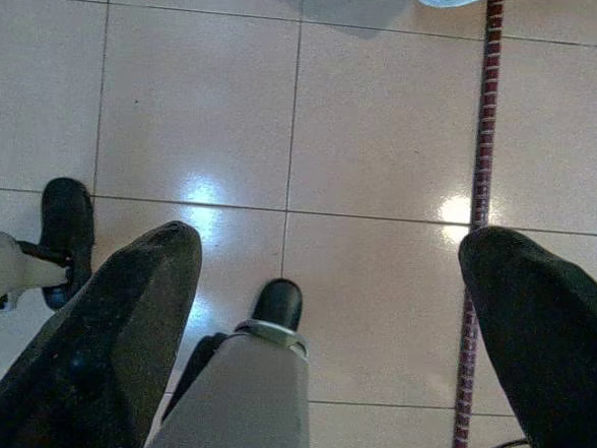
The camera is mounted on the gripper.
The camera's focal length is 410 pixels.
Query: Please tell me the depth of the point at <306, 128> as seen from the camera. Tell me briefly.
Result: About 63.3 centimetres from the camera.
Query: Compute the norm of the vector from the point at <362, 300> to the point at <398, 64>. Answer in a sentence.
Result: My estimate is 37.7 centimetres.
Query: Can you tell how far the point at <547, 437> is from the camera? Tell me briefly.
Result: Maybe 7.4 centimetres.
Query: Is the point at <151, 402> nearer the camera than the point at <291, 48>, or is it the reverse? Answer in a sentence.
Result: The nearer one is the point at <151, 402>.
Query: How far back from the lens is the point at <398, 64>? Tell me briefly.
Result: Maybe 63.8 centimetres.
